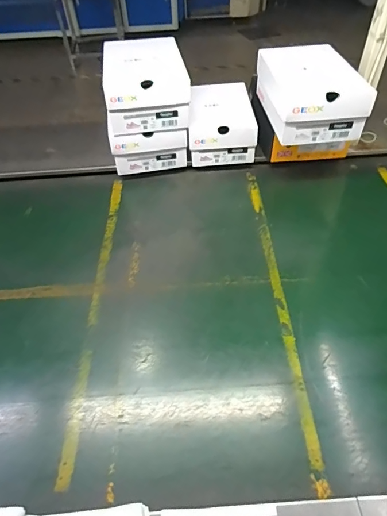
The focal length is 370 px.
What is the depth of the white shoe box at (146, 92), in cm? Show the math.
Opposite edges: (146, 38), (146, 132)
Actual span: about 23.6 cm
Span in pixels = 132 - 38 = 94 px
Depth = focal length * actual span / span in pixels = 370 * 23.6 / 94 = 92.9 cm
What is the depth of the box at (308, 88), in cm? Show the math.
Opposite edges: (256, 95), (376, 95)
Actual span: about 28.5 cm
Span in pixels = 376 - 256 = 120 px
Depth = focal length * actual span / span in pixels = 370 * 28.5 / 120 = 87.9 cm
